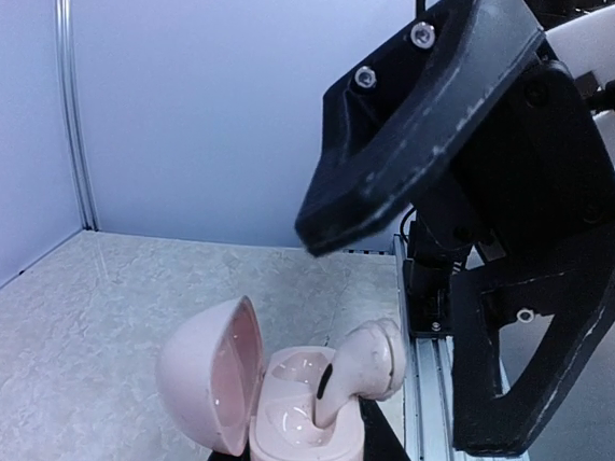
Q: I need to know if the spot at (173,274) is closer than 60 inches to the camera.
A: Yes.
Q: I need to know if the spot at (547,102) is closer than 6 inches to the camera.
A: Yes.
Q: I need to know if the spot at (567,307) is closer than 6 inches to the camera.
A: Yes.
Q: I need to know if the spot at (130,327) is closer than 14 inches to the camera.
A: No.
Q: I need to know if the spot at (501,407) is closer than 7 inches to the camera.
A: Yes.
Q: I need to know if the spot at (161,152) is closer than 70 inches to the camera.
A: Yes.
